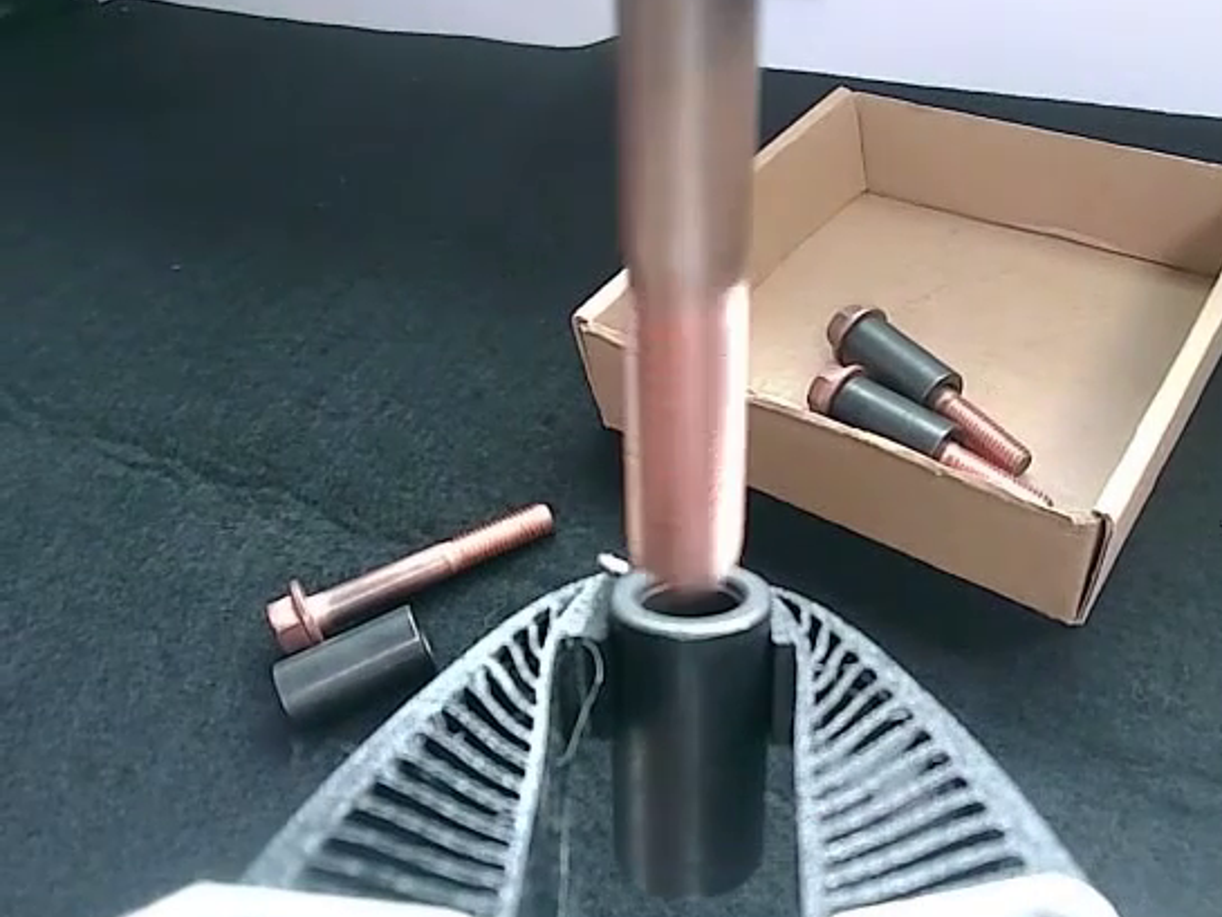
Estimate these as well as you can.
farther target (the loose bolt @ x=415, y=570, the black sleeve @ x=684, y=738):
the loose bolt
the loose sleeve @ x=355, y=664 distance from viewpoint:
0.258 metres
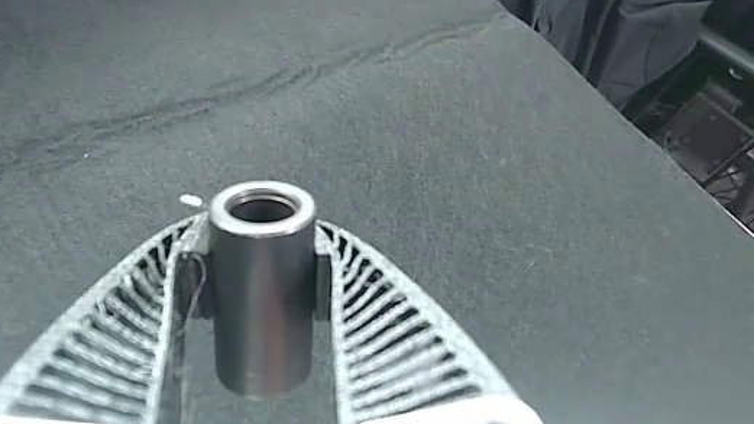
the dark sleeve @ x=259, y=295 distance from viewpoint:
0.120 metres
